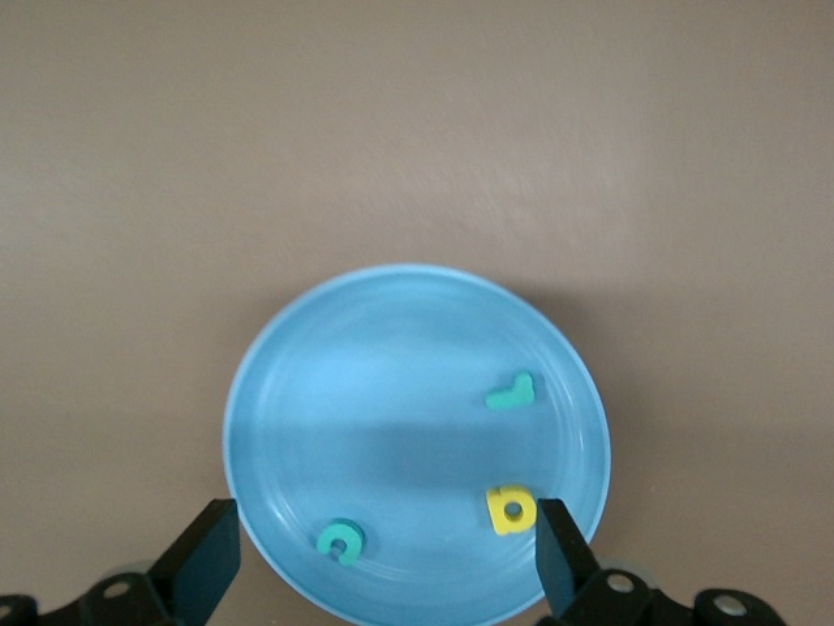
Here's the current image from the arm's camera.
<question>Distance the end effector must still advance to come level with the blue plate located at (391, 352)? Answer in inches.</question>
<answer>4.2 in</answer>
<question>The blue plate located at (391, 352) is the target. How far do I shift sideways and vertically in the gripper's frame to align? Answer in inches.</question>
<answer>0.2 in to the left and 1.4 in up</answer>
